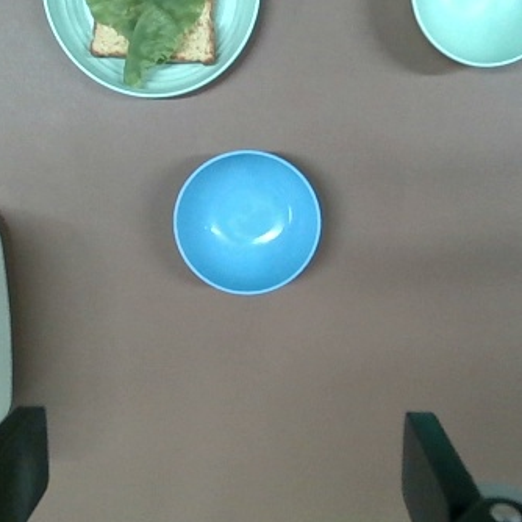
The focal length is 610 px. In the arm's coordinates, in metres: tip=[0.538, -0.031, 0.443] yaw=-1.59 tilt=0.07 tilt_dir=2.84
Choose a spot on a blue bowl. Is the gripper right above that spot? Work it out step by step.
Blue bowl: at (247, 216)
Where the gripper would land: (262, 211)
Error right in the image ≈ -0.015 m
Error up in the image ≈ -0.005 m
Image right, in the arm's axes = (cos(yaw), sin(yaw)) = (cos(-1.59), sin(-1.59)) = (-0.019, -1.000)
Image up, in the arm's axes = (-sin(yaw), cos(yaw)) = (1.000, -0.019)
Move = error right × image right + error up × image up = -0.015 × (-0.019, -1.000) + (-0.005) × (1.000, -0.019) = (-0.005, 0.015) m
New position = tip + move = (0.538, -0.031) + (-0.005, 0.015) = (0.533, -0.016) m
Length of the move = √((-0.005)² + 0.015²) = 0.016 m
Lined up (within 0.02 m)? 0.016 < 0.02, so yes
